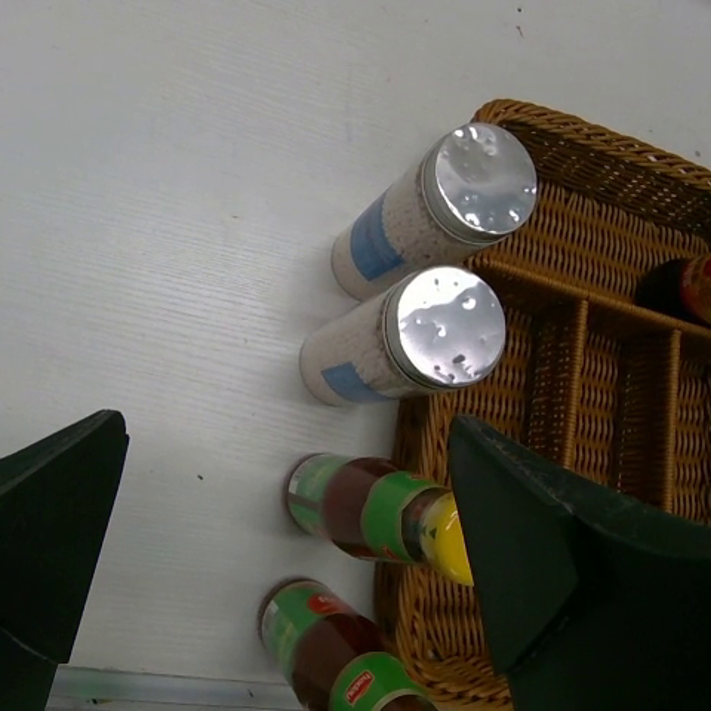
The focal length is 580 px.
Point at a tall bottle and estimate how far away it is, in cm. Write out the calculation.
Pixel: (379, 511)
Edges: (372, 559), (396, 467)
Size in the image = sqrt((396 - 372)^2 + (559 - 467)^2) = 95 px
True size: about 4.3 cm
Depth = focal length * true size / size in the image = 580 * 4.3 / 95 = 26.3 cm
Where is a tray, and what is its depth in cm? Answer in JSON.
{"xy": [659, 406], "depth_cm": 41.8}
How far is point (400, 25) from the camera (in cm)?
45.4
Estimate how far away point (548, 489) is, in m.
0.093
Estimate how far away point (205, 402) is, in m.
0.375
